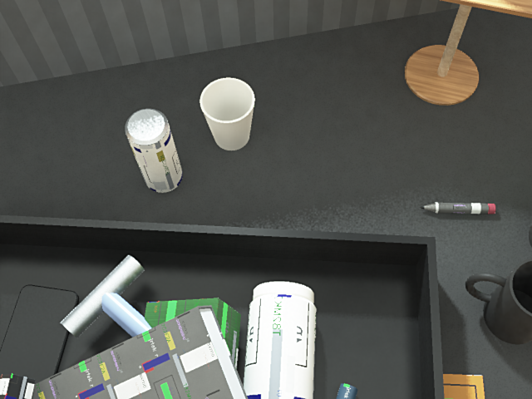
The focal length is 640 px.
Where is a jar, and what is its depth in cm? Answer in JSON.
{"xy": [281, 342], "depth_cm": 70.8}
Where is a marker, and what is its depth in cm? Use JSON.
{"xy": [461, 208], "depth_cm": 85.3}
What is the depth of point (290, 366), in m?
0.70
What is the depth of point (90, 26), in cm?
90.3
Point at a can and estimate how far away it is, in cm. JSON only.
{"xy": [154, 150], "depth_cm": 78.5}
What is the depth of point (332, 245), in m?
0.79
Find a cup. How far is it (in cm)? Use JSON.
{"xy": [226, 107], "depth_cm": 91.0}
